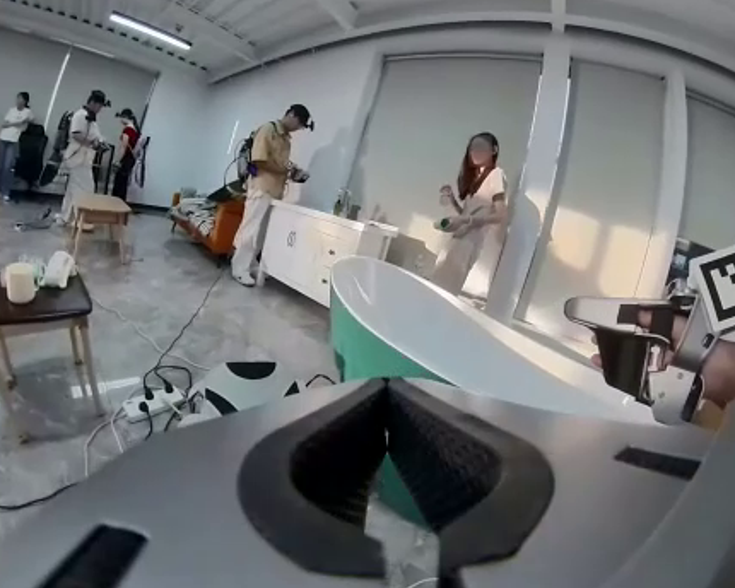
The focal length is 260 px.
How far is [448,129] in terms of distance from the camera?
1.875m

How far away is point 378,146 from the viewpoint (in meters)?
2.233

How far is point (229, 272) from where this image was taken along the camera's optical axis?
2.443 m

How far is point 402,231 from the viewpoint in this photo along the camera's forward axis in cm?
223.8

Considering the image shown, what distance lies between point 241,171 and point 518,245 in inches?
93.48

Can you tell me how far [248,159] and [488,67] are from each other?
2271 mm

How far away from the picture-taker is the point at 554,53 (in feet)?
3.791

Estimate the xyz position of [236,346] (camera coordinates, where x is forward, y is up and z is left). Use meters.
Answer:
(1.407, -0.309, 0.737)

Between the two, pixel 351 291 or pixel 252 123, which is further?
pixel 252 123

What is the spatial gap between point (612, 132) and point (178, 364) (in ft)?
10.000

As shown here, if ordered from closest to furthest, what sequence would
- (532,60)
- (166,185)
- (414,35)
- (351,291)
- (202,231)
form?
(351,291) → (532,60) → (414,35) → (202,231) → (166,185)

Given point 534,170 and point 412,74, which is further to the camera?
point 412,74

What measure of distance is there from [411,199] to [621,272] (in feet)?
5.798

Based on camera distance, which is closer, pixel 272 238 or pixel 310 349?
pixel 310 349

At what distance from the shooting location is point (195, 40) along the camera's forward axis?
2362mm

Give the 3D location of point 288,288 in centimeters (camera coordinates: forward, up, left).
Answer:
(247.1, 4.7, 76.8)

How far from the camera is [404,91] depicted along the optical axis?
2016mm

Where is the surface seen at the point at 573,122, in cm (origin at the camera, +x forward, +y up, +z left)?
(131.4, 122.7, -153.5)

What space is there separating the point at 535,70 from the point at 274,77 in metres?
3.268

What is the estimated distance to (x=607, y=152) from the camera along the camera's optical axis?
1236mm

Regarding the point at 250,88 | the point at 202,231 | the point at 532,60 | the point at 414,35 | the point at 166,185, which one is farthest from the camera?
the point at 166,185

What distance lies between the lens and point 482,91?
1.661 m

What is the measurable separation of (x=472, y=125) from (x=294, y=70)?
2472 millimetres
